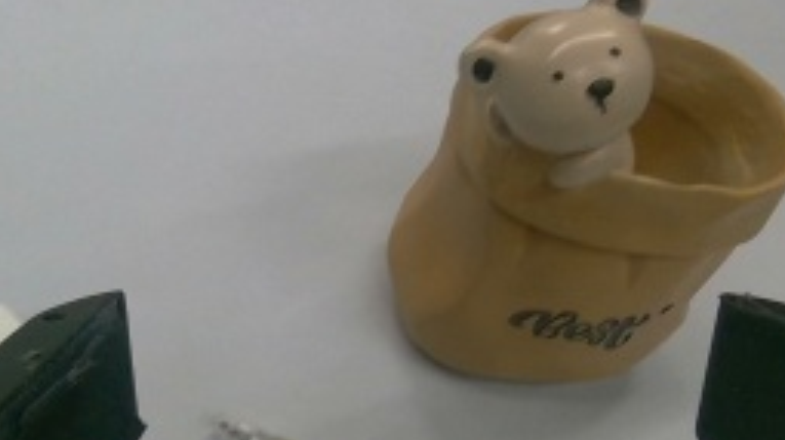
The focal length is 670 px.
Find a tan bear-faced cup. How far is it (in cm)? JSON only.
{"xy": [617, 161], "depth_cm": 13.1}
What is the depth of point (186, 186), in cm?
22.4
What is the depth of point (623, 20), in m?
0.119
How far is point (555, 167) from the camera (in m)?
0.132
